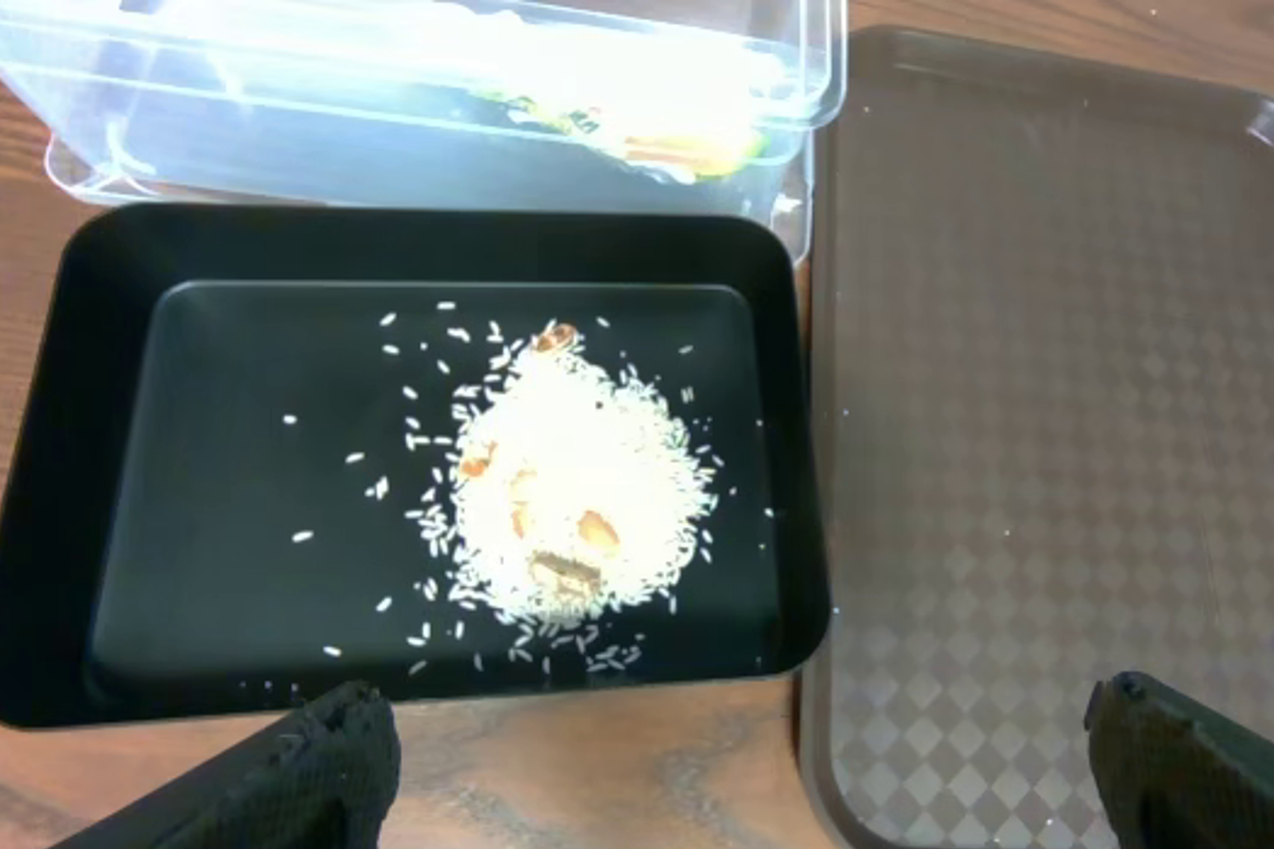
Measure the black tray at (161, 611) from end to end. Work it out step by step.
Actual size ~ 27.1 cm
Edge pixels: (13, 472), (804, 416)
Apparent size = sqrt((804 - 13)**2 + (472 - 416)**2) = 793 px
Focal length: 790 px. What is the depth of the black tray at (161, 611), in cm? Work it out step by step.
Distance = focal length * actual size / apparent size = 790 * 27.1 / 793 = 27.0 cm
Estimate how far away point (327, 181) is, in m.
0.329
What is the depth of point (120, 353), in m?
0.300
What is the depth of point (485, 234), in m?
0.324
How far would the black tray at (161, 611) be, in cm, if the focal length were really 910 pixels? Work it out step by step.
Distance = focal length * actual size / apparent size = 910 * 27.1 / 793 = 31.1 cm
